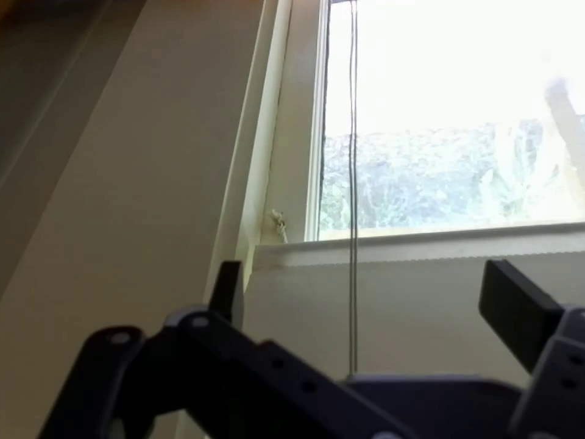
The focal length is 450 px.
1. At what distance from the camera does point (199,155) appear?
Around 34.3 cm.
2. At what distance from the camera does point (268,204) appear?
Around 36.6 cm.
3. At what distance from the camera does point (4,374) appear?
Around 26.1 cm.
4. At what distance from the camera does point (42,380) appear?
Around 25.4 cm.
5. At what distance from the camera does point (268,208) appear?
Around 36.3 cm.
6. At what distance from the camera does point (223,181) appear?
Around 32.2 cm.
